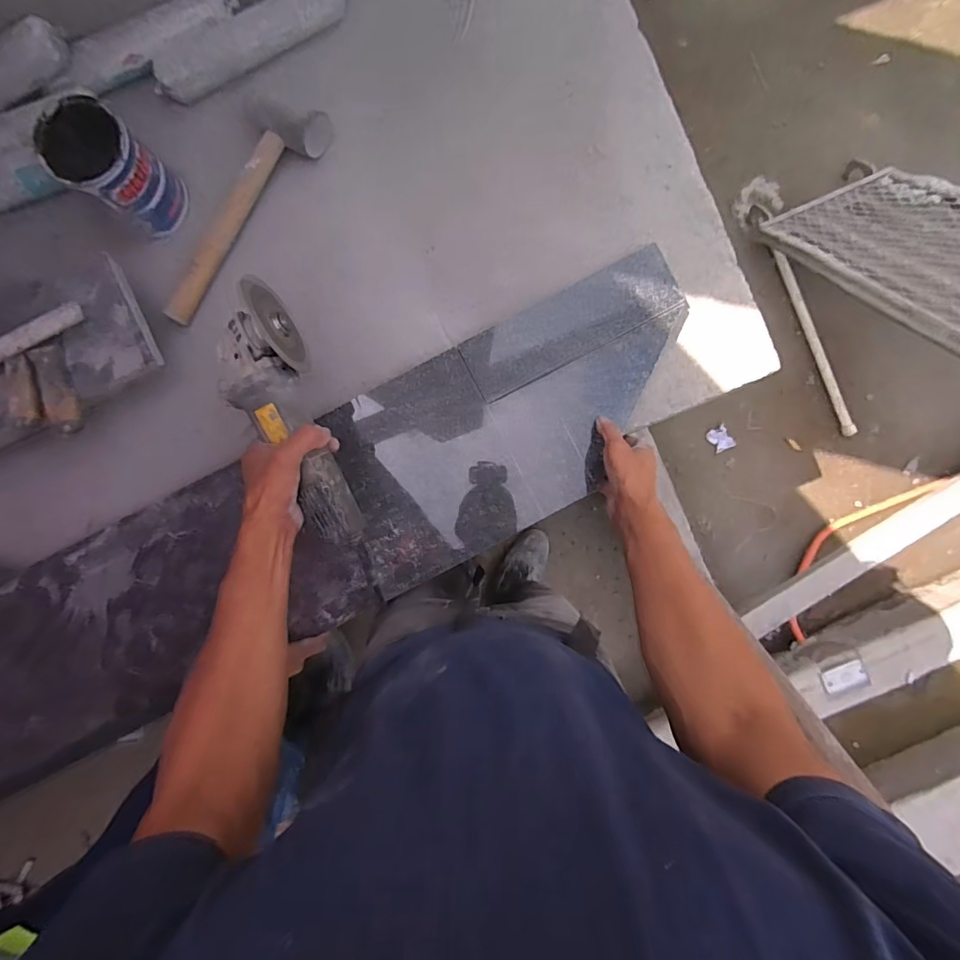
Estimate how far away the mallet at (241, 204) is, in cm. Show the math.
Edge pixels: (278, 102), (184, 326)
Real size ≈ 31.8 cm
Size in the image = √((278 - 184)² + (326 - 102)²) = 243 px
Focal length ≈ 490 px
Distance from the camera = focal length × real size / size in the image = 490 × 31.8 / 243 = 64.1 cm
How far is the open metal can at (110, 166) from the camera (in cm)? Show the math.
Edge pixels: (48, 110), (172, 232)
Real size ≈ 21.5 cm
Size in the image = √((172 - 48)² + (232 - 110)²) = 174 px
Distance from the camera = focal length × real size / size in the image = 490 × 21.5 / 174 = 60.5 cm
